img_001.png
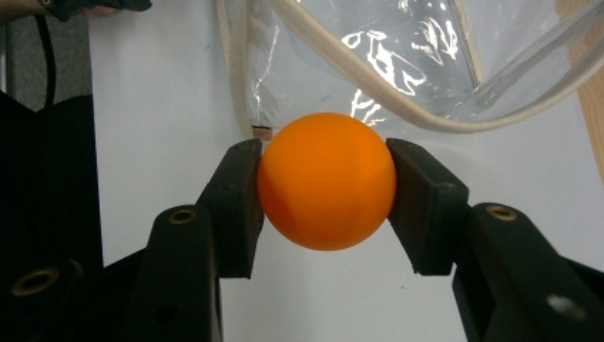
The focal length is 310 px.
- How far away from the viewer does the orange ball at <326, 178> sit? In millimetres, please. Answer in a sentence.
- The orange ball at <326, 178> is at a depth of 87mm.
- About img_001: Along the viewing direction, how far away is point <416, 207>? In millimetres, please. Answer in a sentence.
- The range from the camera to point <416, 207> is 83mm.
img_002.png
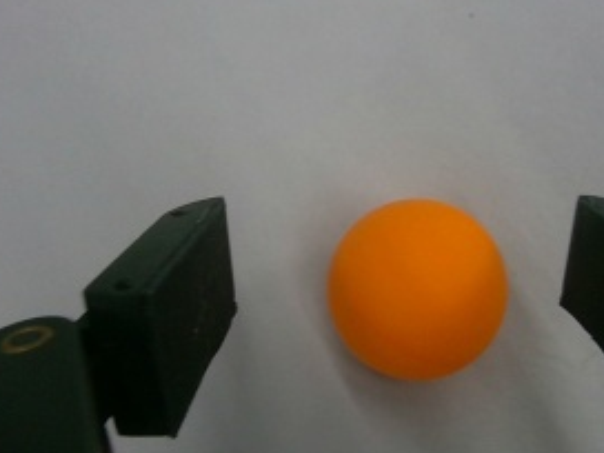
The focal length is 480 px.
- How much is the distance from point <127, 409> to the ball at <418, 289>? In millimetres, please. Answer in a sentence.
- Measured in 3D, the distance from point <127, 409> to the ball at <418, 289> is 56mm.
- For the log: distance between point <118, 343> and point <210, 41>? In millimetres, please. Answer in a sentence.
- The 3D distance between point <118, 343> and point <210, 41> comes to 105mm.
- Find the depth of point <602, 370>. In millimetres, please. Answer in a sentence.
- The z-distance from the camera to point <602, 370> is 115mm.
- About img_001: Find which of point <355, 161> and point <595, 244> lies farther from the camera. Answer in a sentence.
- From the camera's viewpoint, the farther of point <355, 161> and point <595, 244> is point <595, 244>.
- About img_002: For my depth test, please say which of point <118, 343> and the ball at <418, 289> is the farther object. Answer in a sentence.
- Between point <118, 343> and the ball at <418, 289>, the greater distance from the camera belongs to the ball at <418, 289>.
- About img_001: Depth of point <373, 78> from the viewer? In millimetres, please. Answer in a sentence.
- The distance between the lens and point <373, 78> is 114mm.
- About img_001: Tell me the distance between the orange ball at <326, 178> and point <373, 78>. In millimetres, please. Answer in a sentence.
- In the real scene, the orange ball at <326, 178> and point <373, 78> are separated by 50mm, point to point.
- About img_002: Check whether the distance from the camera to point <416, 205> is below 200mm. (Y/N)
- Y
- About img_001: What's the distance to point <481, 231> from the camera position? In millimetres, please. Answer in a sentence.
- Point <481, 231> has a depth from the camera of 67mm.
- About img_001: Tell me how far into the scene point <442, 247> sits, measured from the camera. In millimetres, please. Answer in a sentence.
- From where the picture was taken, point <442, 247> is about 80mm away.
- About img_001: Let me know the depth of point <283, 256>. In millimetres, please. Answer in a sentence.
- The distance between the camera and point <283, 256> comes out to 306mm.
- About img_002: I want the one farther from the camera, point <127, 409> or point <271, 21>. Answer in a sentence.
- Out of point <127, 409> and point <271, 21>, the one further from the camera is point <271, 21>.
